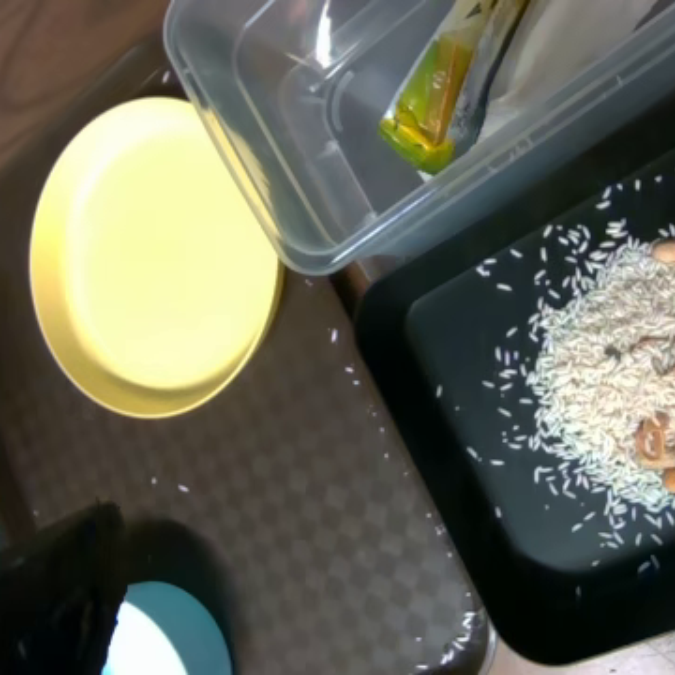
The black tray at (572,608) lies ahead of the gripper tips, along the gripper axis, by 13.5 centimetres.
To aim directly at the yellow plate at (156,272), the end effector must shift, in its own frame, down.
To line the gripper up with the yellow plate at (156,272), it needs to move 16.3 centimetres left.
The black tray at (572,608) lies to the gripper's right.
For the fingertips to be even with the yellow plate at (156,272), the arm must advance 28.1 centimetres.
